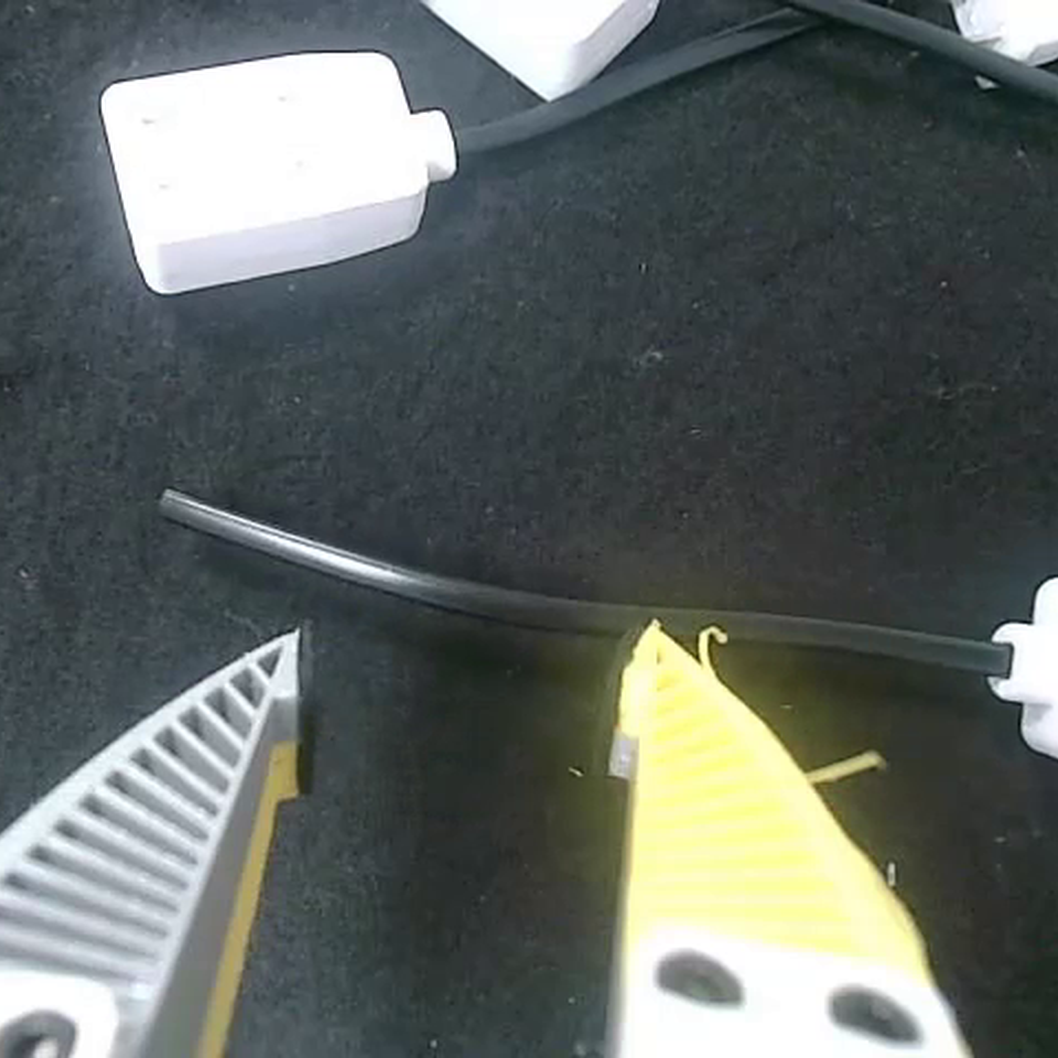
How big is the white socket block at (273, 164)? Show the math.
Real size ≈ 5.5 cm
Edge pixels: (120, 192), (450, 132)
Size in pixels = √((450 - 120)² + (192 - 132)²) = 335 px
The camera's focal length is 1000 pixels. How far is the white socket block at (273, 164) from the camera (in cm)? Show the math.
Depth = focal length · real size / size in pixels = 1000 · 5.5 / 335 = 16.4 cm
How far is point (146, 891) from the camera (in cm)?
8.2
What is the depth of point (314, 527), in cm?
16.4
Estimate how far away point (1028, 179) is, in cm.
17.5
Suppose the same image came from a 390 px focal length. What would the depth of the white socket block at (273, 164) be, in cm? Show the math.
Depth = focal length · real size / size in pixels = 390 · 5.5 / 335 = 6.4 cm
